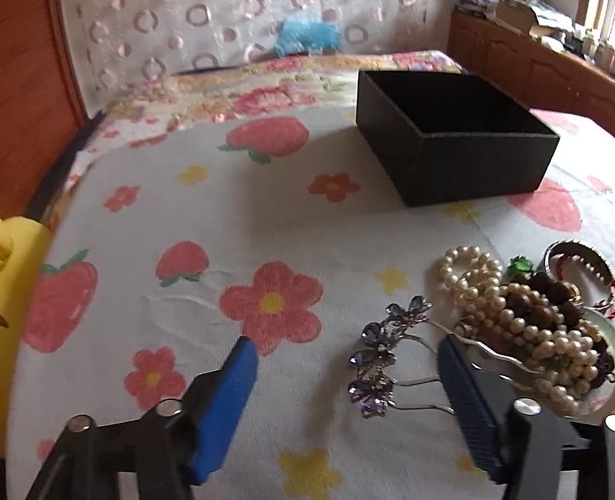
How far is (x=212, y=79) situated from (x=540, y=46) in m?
1.54

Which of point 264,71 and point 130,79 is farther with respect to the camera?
point 130,79

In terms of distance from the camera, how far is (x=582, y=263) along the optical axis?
0.18 meters

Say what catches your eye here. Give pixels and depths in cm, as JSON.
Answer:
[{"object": "purple crystal hair comb", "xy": [381, 365], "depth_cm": 14.0}]

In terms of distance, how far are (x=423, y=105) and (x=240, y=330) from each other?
25.6 cm

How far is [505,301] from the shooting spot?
146 mm

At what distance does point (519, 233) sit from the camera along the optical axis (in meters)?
0.20

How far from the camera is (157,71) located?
1709 millimetres

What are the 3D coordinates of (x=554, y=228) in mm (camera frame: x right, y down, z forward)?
(185, -17, 202)

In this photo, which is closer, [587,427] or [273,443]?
[587,427]

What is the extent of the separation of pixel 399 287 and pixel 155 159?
0.25 m

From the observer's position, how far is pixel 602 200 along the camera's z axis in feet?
0.73

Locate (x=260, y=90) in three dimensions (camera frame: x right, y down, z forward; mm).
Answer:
(-181, -567, 1091)

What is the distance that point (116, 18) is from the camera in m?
1.37

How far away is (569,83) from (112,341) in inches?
68.26

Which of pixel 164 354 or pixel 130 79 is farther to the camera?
pixel 130 79

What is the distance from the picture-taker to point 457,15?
1.64 m

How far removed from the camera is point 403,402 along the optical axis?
0.444 feet
